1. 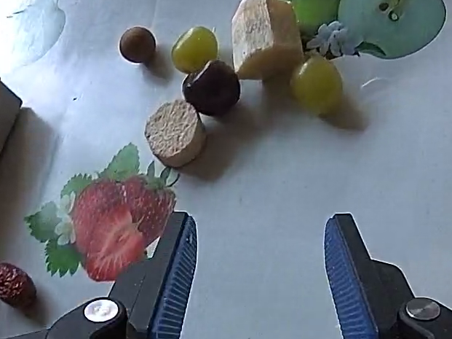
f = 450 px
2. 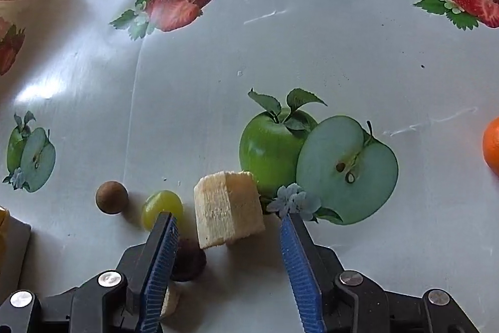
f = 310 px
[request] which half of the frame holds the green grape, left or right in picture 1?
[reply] right
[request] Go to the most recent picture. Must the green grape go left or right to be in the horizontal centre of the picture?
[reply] right
